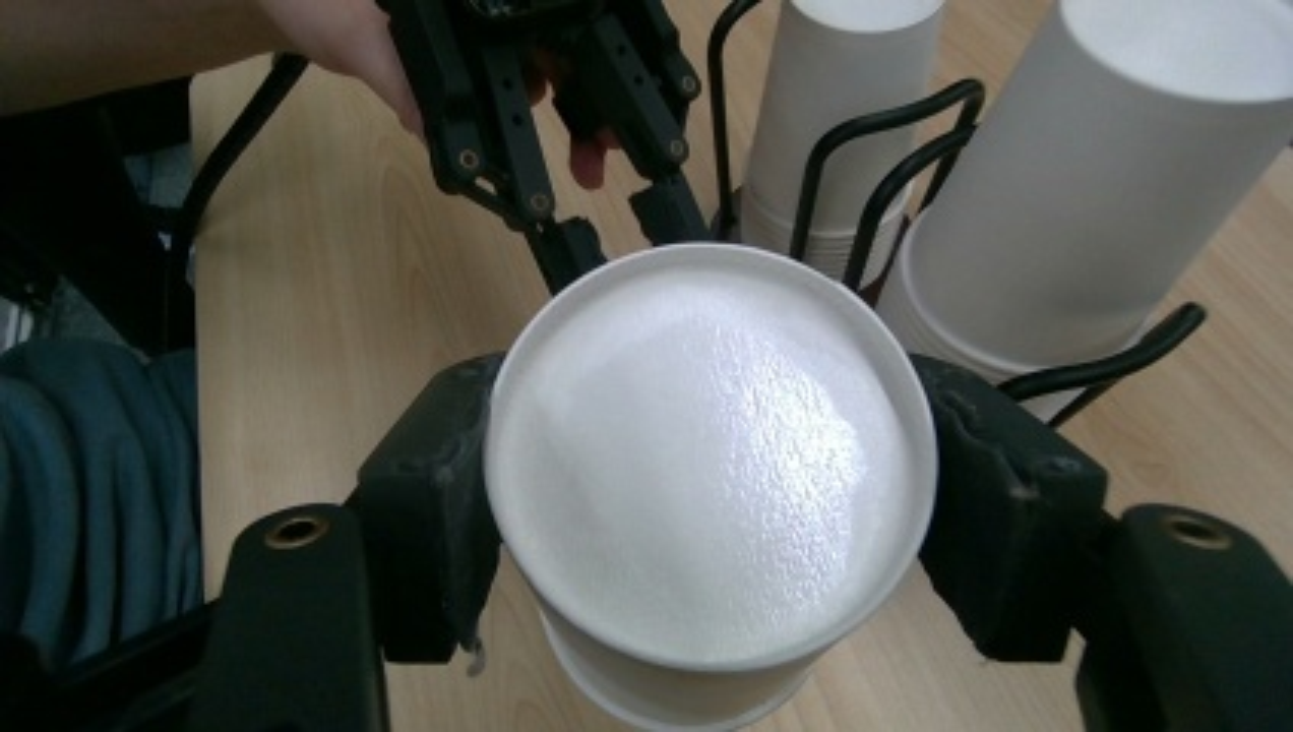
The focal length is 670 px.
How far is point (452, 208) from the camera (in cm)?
39.5
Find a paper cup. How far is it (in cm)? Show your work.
Position in the image: (712, 455)
Edges: (610, 264), (810, 665)
Size in pixels = √((810 - 610)² + (665 - 264)²) = 448 px
True size ≈ 5.6 cm
Depth = focal length · true size / size in pixels = 670 · 5.6 / 448 = 8.4 cm
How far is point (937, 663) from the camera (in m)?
0.257
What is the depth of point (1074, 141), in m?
0.149
